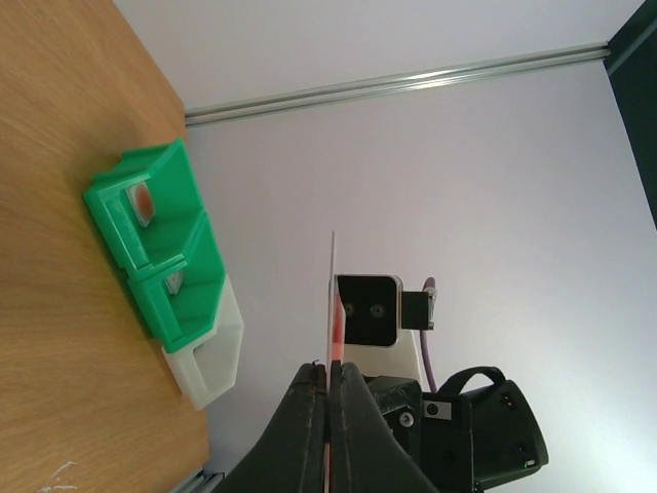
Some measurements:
**Question:** Find the distance between the point at (548, 127) and the camera. Report lengths in centimetres.
**Answer:** 83.9 cm

**Question:** Find the distance between the point at (299, 89) and the camera. Report lengths in centimetres.
**Answer:** 87.7 cm

**Question:** Find the distance between the point at (639, 281) and the camera. Report lengths in centimetres.
**Answer:** 74.6 cm

**Question:** Find the distance between the point at (455, 459) and the camera. Report lengths in centimetres.
**Answer:** 20.4 cm

**Question:** Find the distance between the point at (445, 401) and the camera. Report lengths in centimetres.
**Answer:** 21.6 cm

